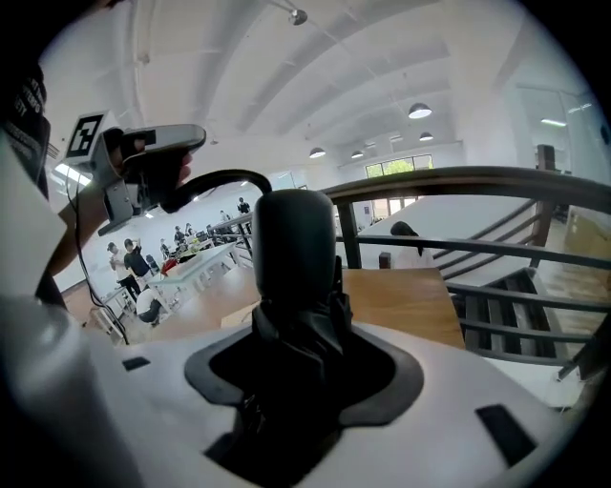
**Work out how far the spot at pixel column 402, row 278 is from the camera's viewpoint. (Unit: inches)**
roughly 15.1 in

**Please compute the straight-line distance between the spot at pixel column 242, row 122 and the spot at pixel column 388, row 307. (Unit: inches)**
roughly 193.1 in

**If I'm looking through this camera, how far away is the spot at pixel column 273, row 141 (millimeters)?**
roughly 4230 mm

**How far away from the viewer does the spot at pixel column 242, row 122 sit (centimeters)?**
roughly 304.1 cm

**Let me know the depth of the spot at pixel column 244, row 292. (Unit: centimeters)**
roughly 56.0 cm

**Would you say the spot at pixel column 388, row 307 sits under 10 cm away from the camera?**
no

